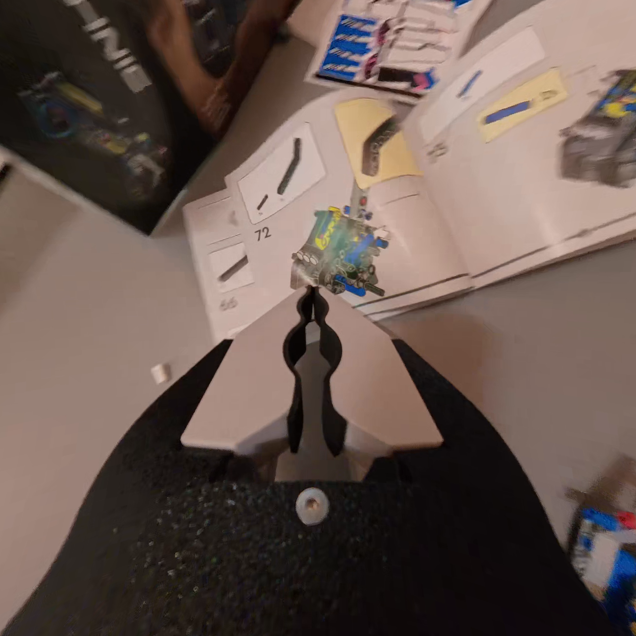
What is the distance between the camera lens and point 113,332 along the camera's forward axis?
6.33 inches

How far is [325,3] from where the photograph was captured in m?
0.175

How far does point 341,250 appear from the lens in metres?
0.145

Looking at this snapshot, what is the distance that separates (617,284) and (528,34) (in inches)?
5.06

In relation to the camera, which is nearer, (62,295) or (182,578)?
(182,578)

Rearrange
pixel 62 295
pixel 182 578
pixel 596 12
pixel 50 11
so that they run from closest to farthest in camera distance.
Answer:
1. pixel 182 578
2. pixel 50 11
3. pixel 596 12
4. pixel 62 295

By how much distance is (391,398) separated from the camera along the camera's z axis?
0.076 metres

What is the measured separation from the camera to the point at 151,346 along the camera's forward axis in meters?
0.158

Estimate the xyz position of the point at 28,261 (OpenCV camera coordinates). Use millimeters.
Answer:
(-185, -36, 171)

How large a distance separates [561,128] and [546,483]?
0.543 feet

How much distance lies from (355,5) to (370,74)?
0.049m

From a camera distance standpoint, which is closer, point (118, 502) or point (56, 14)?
point (118, 502)

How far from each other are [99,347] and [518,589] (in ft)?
0.659

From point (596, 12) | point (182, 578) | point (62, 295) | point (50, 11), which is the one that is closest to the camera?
point (182, 578)

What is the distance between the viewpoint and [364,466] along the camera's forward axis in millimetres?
74

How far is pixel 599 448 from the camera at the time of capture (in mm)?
134

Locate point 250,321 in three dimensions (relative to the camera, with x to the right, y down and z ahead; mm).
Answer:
(-39, 2, 156)

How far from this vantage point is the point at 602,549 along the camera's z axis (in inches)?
4.69

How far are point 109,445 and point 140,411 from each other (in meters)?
0.025

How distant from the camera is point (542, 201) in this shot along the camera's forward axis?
13.2cm

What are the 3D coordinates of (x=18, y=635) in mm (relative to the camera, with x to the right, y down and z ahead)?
(-43, 45, 38)

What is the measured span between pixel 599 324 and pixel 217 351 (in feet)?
0.601

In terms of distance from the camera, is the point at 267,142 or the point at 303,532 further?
the point at 267,142
